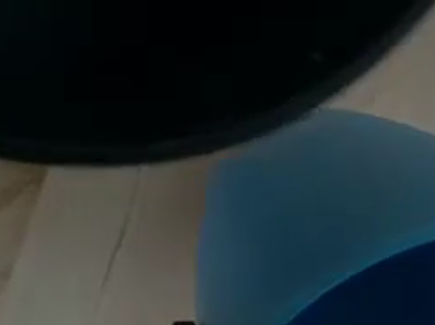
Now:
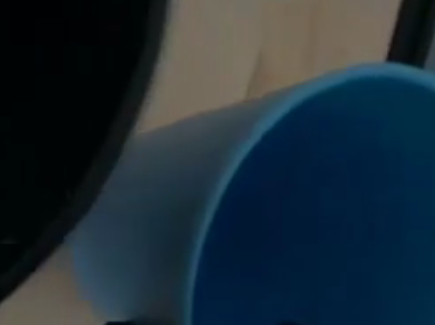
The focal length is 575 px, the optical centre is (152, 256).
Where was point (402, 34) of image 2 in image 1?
out of view
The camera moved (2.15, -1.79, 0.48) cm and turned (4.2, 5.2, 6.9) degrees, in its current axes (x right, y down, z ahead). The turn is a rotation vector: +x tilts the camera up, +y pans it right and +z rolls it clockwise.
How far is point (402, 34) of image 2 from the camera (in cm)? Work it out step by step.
Match in image 1: out of view, so can't triangulate
Depth by eye ~ 22.0 cm
